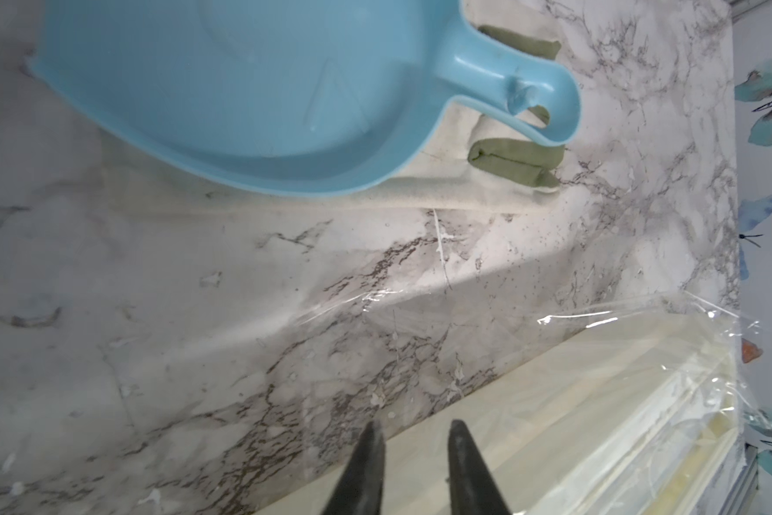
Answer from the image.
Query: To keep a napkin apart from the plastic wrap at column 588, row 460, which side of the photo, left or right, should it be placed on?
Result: left
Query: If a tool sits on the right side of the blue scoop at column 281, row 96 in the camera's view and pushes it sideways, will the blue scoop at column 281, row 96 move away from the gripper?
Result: yes
